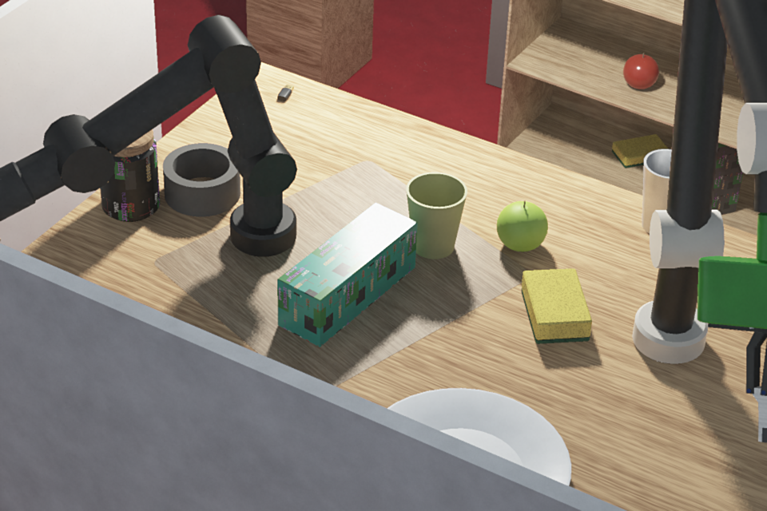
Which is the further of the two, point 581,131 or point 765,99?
point 581,131

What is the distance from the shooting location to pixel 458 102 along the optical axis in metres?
3.781

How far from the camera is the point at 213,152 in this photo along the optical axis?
2311mm

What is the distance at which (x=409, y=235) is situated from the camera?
84.60 inches

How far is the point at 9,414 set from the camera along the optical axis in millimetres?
1801

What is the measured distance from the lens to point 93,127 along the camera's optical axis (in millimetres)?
2008

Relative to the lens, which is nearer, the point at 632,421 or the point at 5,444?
the point at 5,444

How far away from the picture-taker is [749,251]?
2246 mm

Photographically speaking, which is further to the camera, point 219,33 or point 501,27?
point 501,27

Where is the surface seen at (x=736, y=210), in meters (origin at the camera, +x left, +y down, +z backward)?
(-0.719, -0.092, -3.490)

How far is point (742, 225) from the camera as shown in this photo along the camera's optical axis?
11.320ft

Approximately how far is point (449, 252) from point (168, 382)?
670 mm

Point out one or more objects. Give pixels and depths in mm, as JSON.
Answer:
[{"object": "cup", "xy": [436, 211], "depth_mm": 2153}, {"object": "plug", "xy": [285, 93], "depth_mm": 2492}]

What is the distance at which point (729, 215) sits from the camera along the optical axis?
11.406ft

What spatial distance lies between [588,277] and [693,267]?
222mm

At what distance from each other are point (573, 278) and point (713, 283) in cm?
49.6

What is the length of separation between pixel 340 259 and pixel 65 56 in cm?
64.3

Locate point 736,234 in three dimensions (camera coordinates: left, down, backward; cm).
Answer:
(-46.9, -2.8, -227.5)
